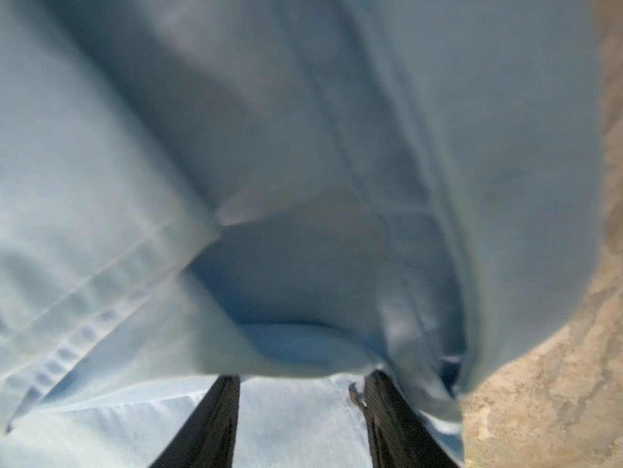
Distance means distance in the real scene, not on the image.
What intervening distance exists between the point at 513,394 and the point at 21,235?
16.8cm

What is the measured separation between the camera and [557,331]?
0.283ft

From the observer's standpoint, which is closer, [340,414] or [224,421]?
[224,421]

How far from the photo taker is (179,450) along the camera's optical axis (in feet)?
0.19

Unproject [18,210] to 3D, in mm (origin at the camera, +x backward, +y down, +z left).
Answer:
(-63, -6, 75)

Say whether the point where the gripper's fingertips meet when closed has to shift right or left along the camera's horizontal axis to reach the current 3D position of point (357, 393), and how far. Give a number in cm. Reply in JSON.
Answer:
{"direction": "right", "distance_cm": 2.4}

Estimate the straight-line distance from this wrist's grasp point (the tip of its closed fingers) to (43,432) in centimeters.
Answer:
14.0

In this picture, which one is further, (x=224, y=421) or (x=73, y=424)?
(x=73, y=424)

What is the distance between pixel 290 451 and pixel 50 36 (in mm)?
167

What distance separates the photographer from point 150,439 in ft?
0.41

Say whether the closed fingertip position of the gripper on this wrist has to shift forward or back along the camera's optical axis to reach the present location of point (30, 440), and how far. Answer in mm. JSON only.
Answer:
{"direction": "forward", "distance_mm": 33}

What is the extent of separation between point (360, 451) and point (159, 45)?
16.5 cm

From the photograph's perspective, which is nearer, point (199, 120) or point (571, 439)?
point (199, 120)

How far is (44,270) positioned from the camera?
2.79 inches

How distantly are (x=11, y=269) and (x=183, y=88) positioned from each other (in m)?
0.07

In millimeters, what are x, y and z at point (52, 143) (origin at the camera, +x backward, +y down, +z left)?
(-58, -20, 61)

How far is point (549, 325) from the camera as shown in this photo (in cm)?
8.4

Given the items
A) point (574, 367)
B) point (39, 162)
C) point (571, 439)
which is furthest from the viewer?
point (571, 439)

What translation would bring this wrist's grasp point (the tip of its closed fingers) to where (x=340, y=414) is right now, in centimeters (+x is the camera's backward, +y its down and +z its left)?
(-2.1, 2.4, -1.8)

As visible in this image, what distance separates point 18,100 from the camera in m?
0.05

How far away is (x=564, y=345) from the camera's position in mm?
89

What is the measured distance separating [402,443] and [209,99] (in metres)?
0.09

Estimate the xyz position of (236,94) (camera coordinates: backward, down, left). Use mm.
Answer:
(-60, -30, 17)

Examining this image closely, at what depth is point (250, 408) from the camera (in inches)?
4.62

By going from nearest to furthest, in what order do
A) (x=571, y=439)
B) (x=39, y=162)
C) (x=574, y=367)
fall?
(x=39, y=162) < (x=574, y=367) < (x=571, y=439)

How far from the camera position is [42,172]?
60 mm
